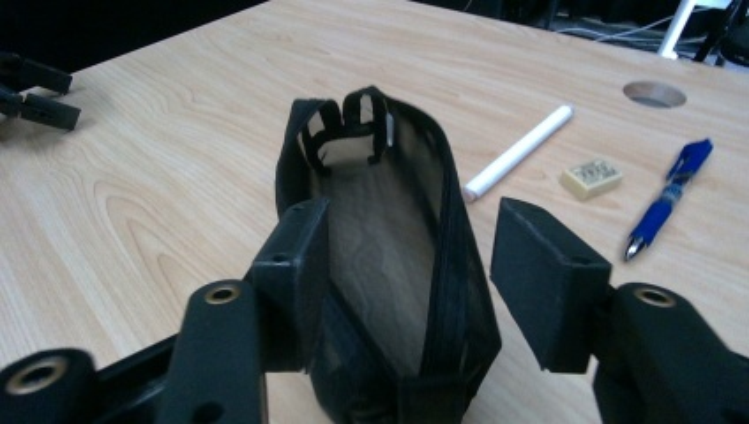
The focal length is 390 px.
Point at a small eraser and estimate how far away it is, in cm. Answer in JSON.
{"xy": [589, 179], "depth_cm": 25.7}
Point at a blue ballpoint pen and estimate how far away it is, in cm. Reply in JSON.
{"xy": [695, 152], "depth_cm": 27.3}
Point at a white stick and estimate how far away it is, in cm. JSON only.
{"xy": [495, 172], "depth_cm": 27.1}
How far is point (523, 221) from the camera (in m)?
0.090
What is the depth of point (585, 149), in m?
0.298
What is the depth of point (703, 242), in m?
0.229
